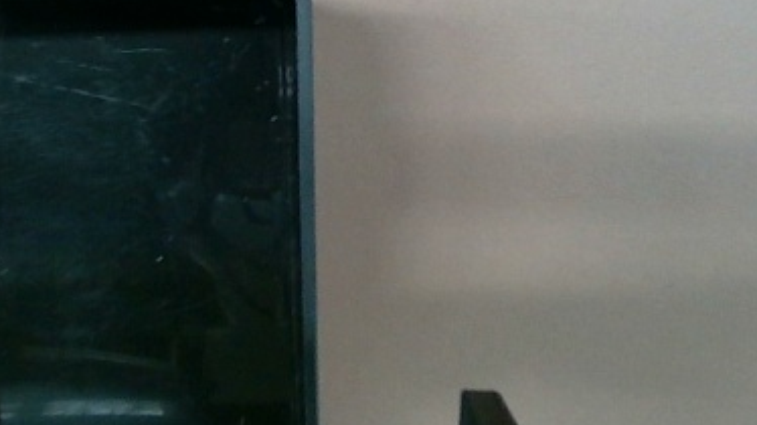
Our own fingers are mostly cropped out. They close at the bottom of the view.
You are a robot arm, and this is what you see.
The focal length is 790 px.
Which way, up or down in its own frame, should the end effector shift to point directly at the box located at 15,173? Shift up.
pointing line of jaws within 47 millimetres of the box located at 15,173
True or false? false
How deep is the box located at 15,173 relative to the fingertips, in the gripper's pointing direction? Close to 15.0 centimetres.
